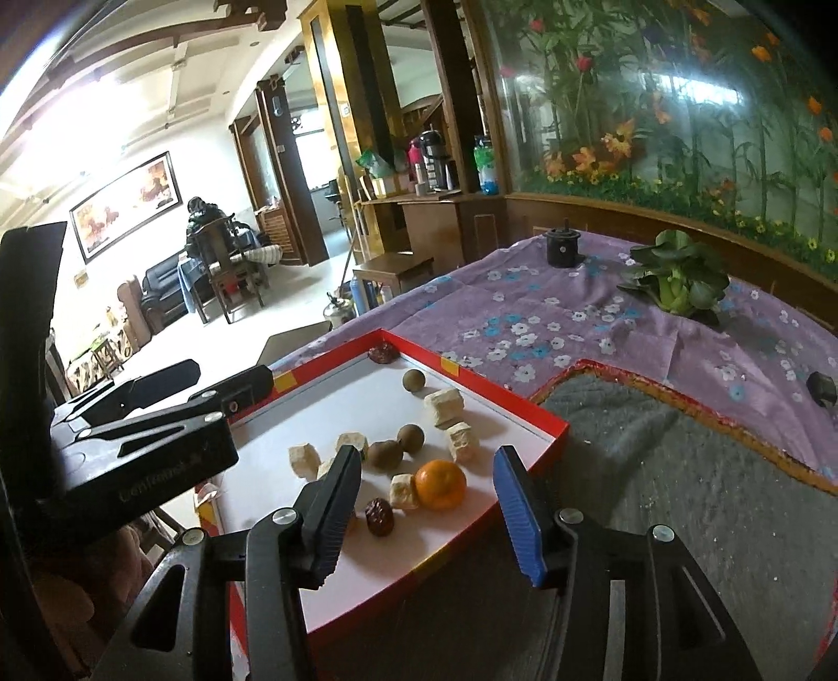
Which of the larger orange and the brown fruit @ <411, 436> is at the front, depth-wise?
It's the larger orange.
In this image, is the larger orange narrower than 2 cm?
No.
Distance of the pale chunk @ <446, 403> from the lens? Use centimeters.
Depth: 26 cm.
